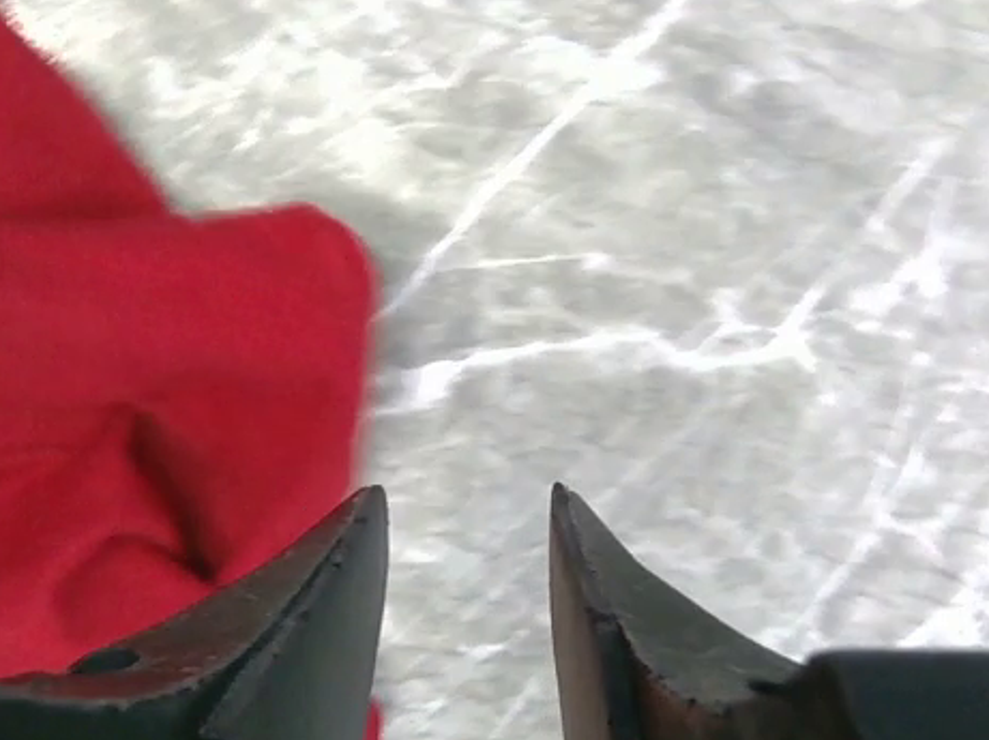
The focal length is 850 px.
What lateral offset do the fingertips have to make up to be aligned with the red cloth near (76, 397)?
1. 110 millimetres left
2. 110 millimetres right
1. 110 millimetres left
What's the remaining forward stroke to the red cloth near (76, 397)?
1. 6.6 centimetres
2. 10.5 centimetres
1. 6.6 centimetres
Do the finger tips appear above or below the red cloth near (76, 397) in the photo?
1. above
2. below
2. below
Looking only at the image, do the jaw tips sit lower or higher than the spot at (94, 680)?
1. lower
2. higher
2. higher
